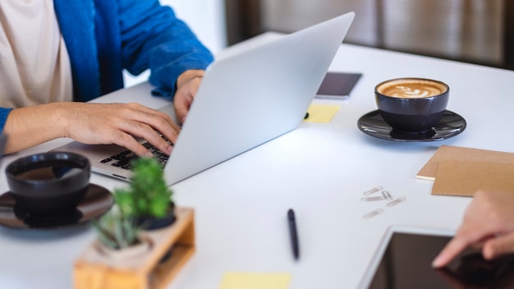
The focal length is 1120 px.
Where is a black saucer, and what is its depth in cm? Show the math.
Position in the image: (433, 135)
Endpoints: (357, 126), (465, 128)
Size in pixels = sqrt((465 - 357)**2 + (128 - 126)**2) = 108 px
Actual size ~ 15.5 cm
Depth = focal length * actual size / size in pixels = 1120 * 15.5 / 108 = 160.7 cm
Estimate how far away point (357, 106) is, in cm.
175.8
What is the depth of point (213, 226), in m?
1.35
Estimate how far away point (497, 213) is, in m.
1.26
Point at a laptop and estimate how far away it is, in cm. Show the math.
Position in the image: (242, 101)
Endpoints: (117, 177), (353, 17)
Size in pixels = sqrt((353 - 117)**2 + (177 - 17)**2) = 285 px
Actual size ~ 38.0 cm
Depth = focal length * actual size / size in pixels = 1120 * 38.0 / 285 = 149.3 cm
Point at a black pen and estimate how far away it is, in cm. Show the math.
Position in the image: (293, 233)
Endpoints: (290, 208), (296, 259)
Size in pixels = sqrt((296 - 290)**2 + (259 - 208)**2) = 51 px
Actual size ~ 5.9 cm
Depth = focal length * actual size / size in pixels = 1120 * 5.9 / 51 = 129.6 cm
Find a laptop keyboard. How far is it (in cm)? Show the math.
Position in the image: (132, 157)
Endpoints: (100, 162), (167, 154)
Size in pixels = sqrt((167 - 100)**2 + (162 - 154)**2) = 67 px
Actual size ~ 9.2 cm
Depth = focal length * actual size / size in pixels = 1120 * 9.2 / 67 = 153.8 cm
